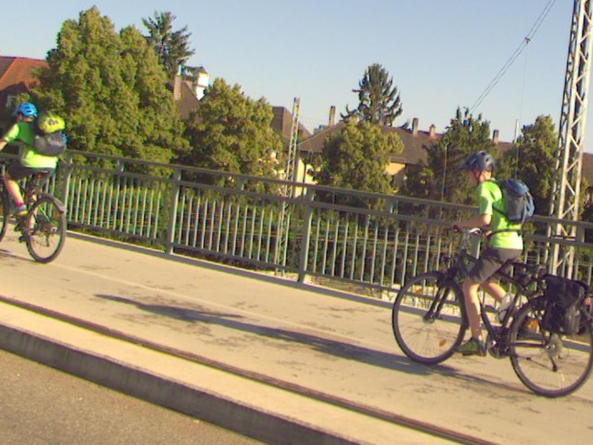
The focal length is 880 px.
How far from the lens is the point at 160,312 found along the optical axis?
8180mm

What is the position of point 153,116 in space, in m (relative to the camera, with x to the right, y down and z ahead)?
(-11.45, -8.38, 74.92)

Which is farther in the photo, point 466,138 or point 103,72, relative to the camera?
point 103,72

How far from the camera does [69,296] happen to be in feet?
27.6

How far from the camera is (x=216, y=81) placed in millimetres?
78215

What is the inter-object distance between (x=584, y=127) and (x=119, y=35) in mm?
60267

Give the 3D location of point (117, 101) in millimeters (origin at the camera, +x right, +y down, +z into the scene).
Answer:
(-13694, -9114, 71937)

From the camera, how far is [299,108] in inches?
2437

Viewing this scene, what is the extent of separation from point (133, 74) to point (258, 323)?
222ft

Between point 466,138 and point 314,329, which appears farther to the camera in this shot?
point 466,138

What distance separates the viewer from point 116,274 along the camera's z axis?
33.7ft

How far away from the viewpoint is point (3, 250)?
10.9 metres

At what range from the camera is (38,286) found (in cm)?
876

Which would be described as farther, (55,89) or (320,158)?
(320,158)

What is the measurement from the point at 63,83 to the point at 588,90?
60.1 meters

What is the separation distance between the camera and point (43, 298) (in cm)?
819

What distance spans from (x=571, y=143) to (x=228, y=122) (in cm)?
6263

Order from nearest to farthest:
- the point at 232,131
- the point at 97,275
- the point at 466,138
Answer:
the point at 97,275
the point at 466,138
the point at 232,131

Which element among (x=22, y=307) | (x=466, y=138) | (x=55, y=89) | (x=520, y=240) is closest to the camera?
(x=520, y=240)

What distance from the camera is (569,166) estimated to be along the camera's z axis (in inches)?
766

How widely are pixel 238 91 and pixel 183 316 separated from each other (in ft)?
235

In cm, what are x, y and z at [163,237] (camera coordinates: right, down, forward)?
(-181, 20, 1280)

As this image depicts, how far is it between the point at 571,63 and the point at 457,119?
47740 mm
